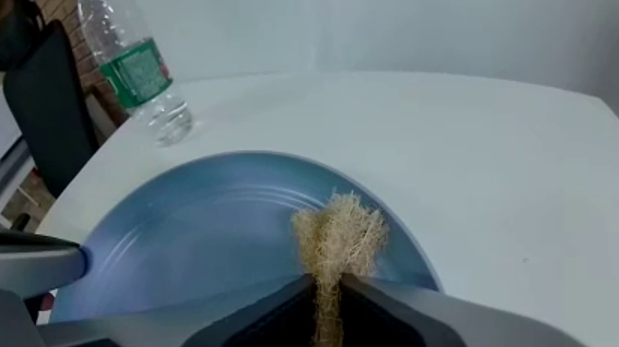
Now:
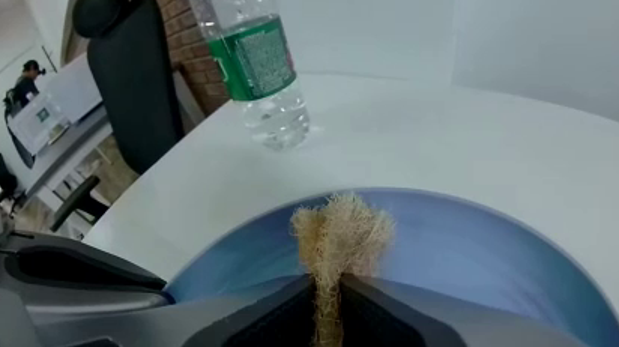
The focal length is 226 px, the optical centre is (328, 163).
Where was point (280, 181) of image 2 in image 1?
[169, 166]
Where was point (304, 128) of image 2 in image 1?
[188, 124]
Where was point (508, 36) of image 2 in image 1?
[351, 24]
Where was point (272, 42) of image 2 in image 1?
[146, 59]
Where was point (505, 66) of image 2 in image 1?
[354, 49]
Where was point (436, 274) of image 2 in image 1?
[258, 201]
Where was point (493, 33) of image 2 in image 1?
[338, 23]
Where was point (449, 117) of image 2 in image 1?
[303, 97]
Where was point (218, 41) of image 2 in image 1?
[107, 64]
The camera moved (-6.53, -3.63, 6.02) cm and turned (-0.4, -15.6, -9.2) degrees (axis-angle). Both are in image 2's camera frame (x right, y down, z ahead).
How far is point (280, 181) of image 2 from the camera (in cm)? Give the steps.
Match in image 1: (169, 166)
Lens distortion: too large to triangulate
Estimated depth ~ 19.7 cm
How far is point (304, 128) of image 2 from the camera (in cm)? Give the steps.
Match in image 1: (188, 124)
Lens distortion: too large to triangulate
Estimated depth ~ 22.3 cm
